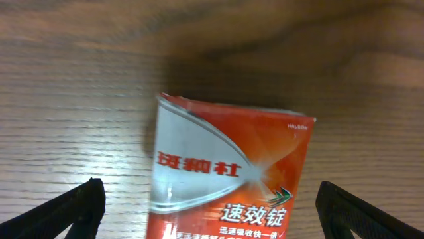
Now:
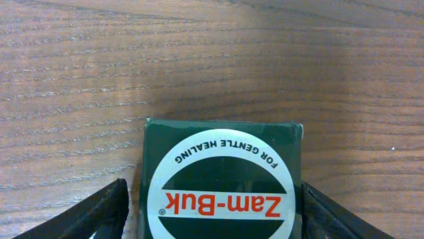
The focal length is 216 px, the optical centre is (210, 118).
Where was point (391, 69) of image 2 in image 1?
out of view
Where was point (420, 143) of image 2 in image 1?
out of view
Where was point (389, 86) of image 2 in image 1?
out of view
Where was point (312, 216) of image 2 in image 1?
on the gripper
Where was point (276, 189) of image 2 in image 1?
moved
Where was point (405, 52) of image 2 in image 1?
out of view
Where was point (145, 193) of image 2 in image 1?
moved
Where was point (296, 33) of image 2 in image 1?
out of view
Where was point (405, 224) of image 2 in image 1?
out of view
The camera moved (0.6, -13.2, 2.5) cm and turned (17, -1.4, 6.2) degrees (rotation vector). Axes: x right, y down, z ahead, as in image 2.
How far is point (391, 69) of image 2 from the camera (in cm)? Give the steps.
In image 1: out of view, so can't triangulate
Depth ~ 11.8 cm
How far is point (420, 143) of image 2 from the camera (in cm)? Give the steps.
In image 1: out of view, so can't triangulate
Depth ~ 11.4 cm
